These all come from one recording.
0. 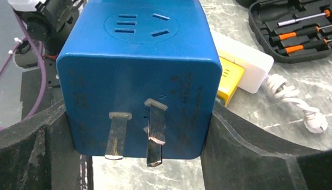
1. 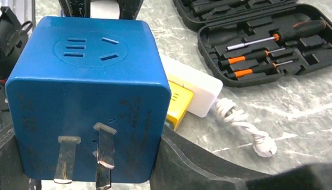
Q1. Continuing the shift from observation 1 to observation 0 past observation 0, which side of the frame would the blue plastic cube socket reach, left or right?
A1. right

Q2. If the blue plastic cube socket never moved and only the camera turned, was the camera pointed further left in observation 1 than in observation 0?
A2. no

